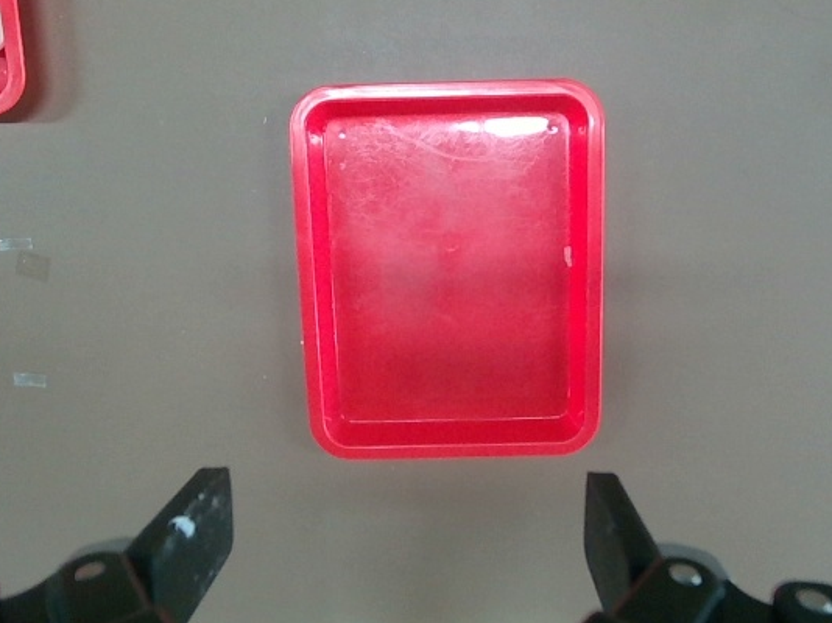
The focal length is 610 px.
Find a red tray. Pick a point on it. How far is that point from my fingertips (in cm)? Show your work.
Where the fingertips would meet: pixel (414, 485), depth ≈ 16.4 cm
Red tray: pixel (447, 200), depth ≈ 54.5 cm
Ahead = object depth - fingertip depth = 54.5 - 16.4 = 38.1 cm
Right of the fingertips ≈ 0.5 cm
Down from the fingertips ≈ -11.9 cm
Distance = √(ahead² + right² + down²) = √(38.1² + 0.5² + (-11.9)²) = 39.9 cm
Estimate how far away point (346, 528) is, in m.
0.600
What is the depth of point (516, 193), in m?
0.544
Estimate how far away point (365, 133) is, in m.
0.537
